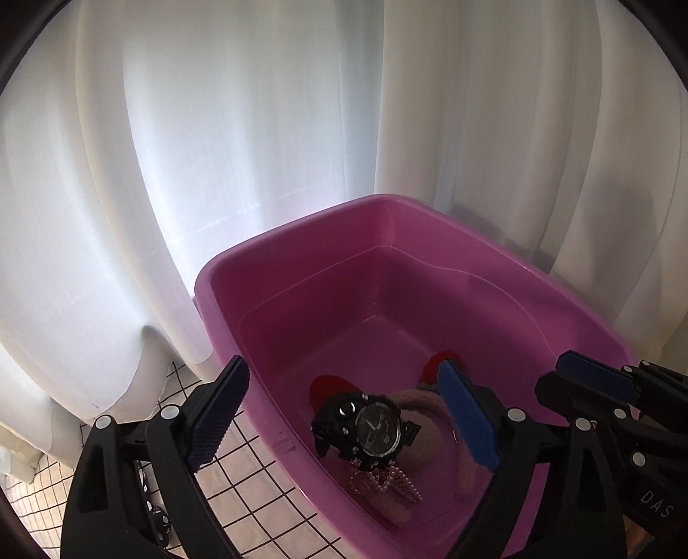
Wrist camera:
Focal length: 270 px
Give the depth of the spot at column 523, row 157 relative to the camera. Give it in m. Answer: 0.222
Can you tell how far the black grid at pixel column 241, row 482 is from the camera (m)? Answer: 0.219
At what distance from the camera does the pink plastic tub at pixel column 301, row 267 appear (m)? Answer: 0.270
Depth of the spot at column 436, row 182 from the viewer (m)? Answer: 0.299
So how far away from us is the spot at column 350, row 163 in this picture (m)? Answer: 0.300
How far is the black grid at pixel column 241, row 482 located from the pink plastic tub at pixel column 301, row 267 (m)? Answer: 0.254
Estimate the distance between the camera and the spot at column 203, row 236. Give it in m. Answer: 0.256
